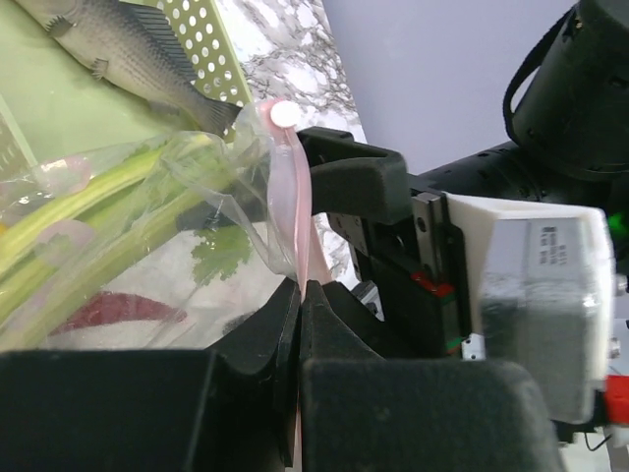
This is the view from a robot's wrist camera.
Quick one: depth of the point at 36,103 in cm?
29.8 cm
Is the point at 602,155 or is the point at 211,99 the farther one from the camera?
The point at 211,99
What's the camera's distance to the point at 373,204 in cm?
13.0 cm
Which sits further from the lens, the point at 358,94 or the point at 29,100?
The point at 358,94
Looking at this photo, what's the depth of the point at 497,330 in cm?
9.0 cm
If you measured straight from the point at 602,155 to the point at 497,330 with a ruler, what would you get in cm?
10.7 cm
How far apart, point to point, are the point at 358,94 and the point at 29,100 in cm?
55.9 cm
